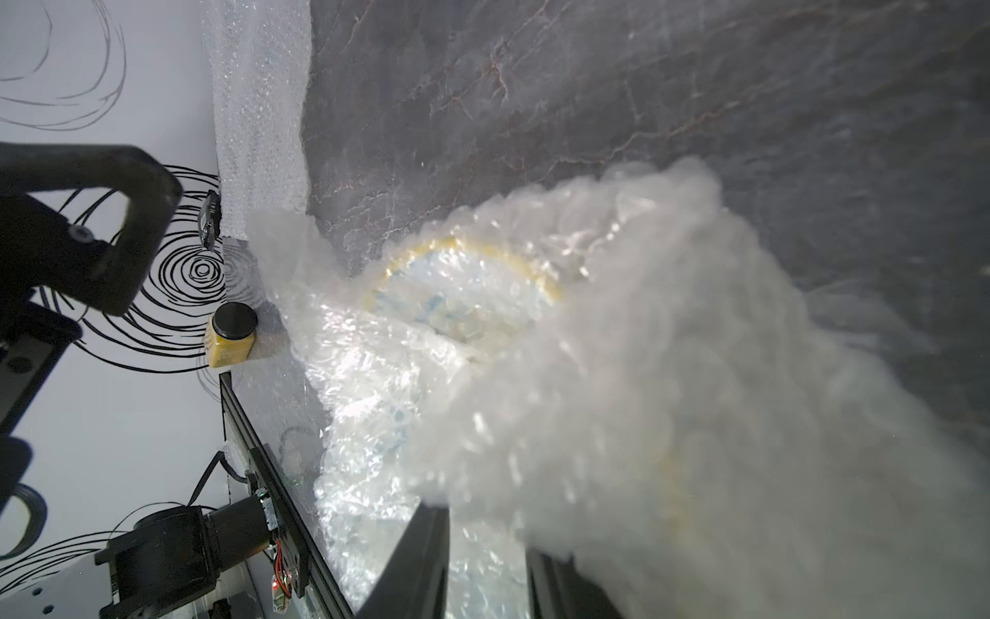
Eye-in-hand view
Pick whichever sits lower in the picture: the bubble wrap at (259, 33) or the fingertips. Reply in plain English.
In the picture, the fingertips appear lower than the bubble wrap at (259, 33).

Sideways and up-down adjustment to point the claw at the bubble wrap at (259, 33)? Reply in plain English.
Roughly 20.0cm left and 15.4cm up.

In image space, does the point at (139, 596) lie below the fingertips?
Yes.

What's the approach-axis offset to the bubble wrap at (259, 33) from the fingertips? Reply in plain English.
The bubble wrap at (259, 33) is 30.5cm ahead.

